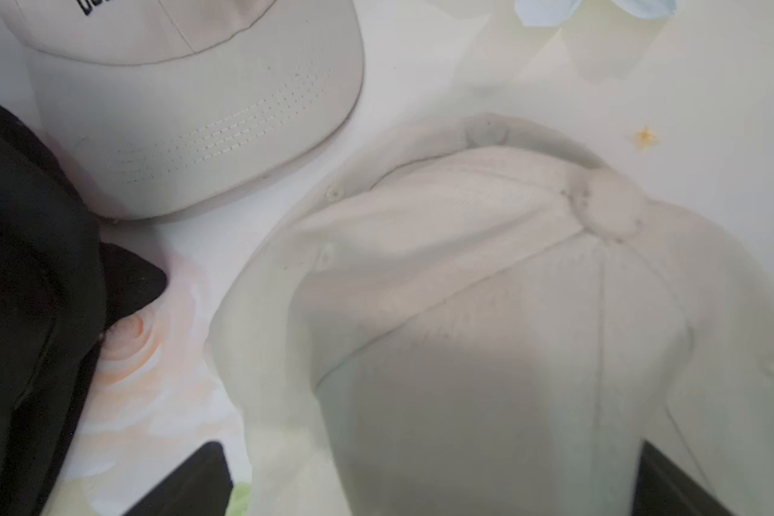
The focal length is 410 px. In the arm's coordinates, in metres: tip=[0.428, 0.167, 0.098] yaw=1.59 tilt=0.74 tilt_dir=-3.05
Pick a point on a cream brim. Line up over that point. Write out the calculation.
Cream brim: at (163, 133)
Going straight down, the gripper lands at: (439, 404)
Offset right in the picture ~ -0.144 m
Offset up in the picture ~ 0.121 m
Picture right, in the arm's axes = (cos(yaw), sin(yaw)) = (cos(1.59), sin(1.59)) = (-0.019, 1.000)
Picture up, in the arm's axes = (-sin(yaw), cos(yaw)) = (-1.000, -0.019)
Move = offset right * picture right + offset up * picture up = -0.144 * (-0.019, 1.000) + 0.121 * (-1.000, -0.019) = (-0.118, -0.146) m
Goal = tip + move = (0.428, 0.167) + (-0.118, -0.146) = (0.310, 0.021) m
Length of the move = sqrt((-0.118)**2 + (-0.146)**2) = 0.188 m
Already lined up (within 0.02 m)? 0.188 >= 0.02, so no
